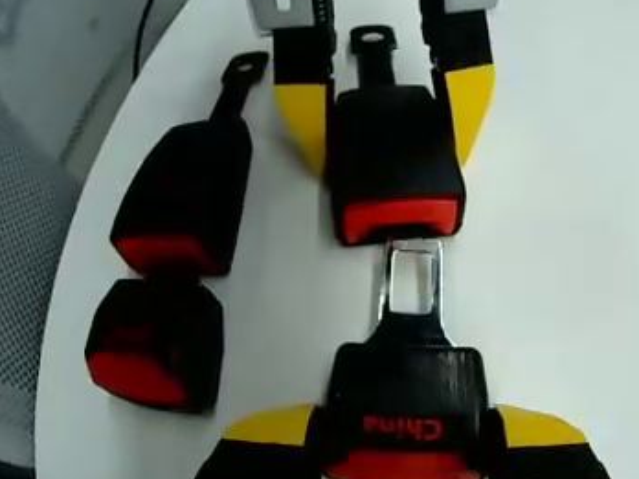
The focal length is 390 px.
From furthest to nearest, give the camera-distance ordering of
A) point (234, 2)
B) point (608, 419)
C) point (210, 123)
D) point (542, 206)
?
1. point (234, 2)
2. point (210, 123)
3. point (542, 206)
4. point (608, 419)

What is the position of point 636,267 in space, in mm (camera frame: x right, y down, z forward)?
(140, 15, 132)

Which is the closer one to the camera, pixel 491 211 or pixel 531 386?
pixel 531 386

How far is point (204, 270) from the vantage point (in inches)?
6.13

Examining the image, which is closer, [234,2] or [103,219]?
[103,219]

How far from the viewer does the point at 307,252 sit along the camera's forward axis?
0.166 m

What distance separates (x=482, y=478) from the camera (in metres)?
0.092

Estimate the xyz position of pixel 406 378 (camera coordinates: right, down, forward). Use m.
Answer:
(0.025, 0.042, 0.109)

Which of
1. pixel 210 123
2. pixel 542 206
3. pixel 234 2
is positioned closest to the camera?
pixel 542 206

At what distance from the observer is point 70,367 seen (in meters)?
0.159

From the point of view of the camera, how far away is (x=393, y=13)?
24.9cm

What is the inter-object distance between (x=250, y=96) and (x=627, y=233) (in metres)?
0.221

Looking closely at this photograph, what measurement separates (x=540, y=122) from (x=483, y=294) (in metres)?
0.108

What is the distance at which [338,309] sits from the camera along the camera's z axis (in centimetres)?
15.2

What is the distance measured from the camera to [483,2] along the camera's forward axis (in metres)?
0.122

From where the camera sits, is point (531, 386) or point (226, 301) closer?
point (531, 386)

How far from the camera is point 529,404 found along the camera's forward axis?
0.119 meters

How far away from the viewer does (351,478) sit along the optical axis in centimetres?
10.0

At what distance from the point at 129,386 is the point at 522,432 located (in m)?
0.130

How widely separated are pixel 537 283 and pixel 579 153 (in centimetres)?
8.2

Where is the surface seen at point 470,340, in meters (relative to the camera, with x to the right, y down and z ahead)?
(0.056, 0.039, 0.136)

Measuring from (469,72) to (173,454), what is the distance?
0.196 m

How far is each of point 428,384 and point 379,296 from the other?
0.163 ft
